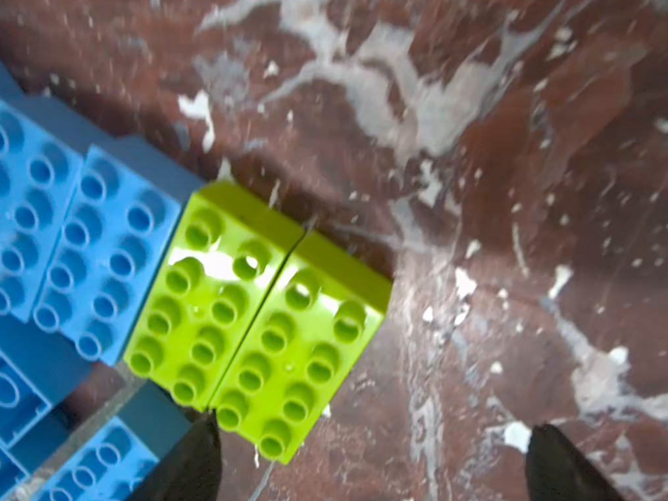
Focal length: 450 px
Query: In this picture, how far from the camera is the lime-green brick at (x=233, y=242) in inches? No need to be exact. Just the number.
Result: 5
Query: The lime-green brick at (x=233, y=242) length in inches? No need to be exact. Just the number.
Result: 3
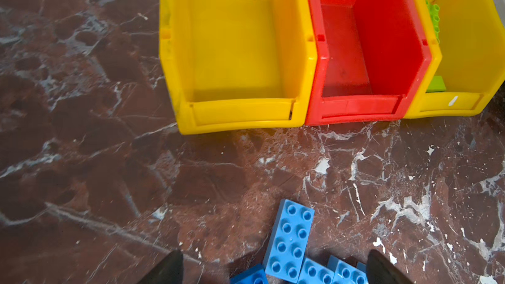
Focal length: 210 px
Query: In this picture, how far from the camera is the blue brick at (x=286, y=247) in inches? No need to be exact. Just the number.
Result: 7
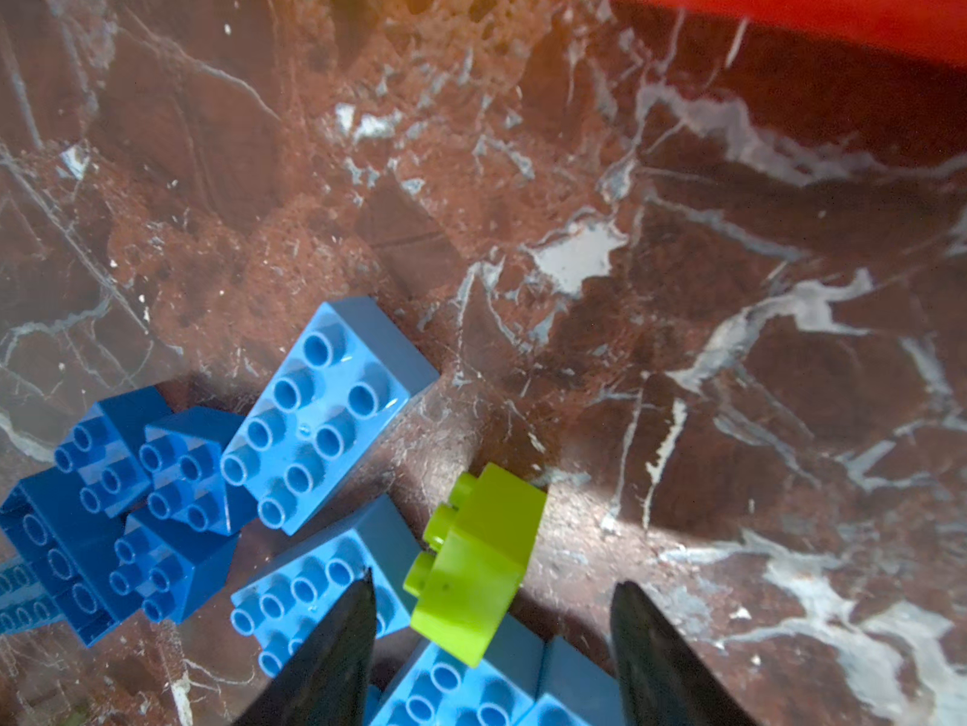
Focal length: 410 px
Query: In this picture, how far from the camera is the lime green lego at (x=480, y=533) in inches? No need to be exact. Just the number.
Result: 4
